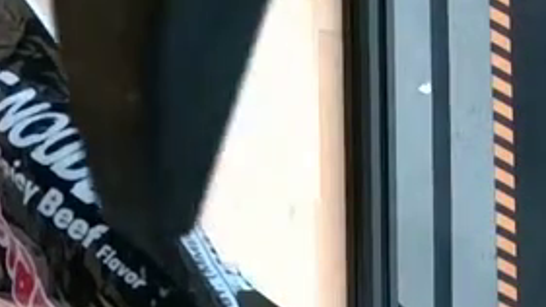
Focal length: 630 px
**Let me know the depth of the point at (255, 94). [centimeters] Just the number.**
32.4

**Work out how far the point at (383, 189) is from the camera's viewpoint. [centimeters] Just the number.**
35.6

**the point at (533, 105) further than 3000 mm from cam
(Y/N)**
N.

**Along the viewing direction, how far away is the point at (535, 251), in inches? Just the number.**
75.6

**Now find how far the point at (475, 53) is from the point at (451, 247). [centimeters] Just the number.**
52.3

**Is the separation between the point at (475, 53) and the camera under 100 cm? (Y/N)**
N.

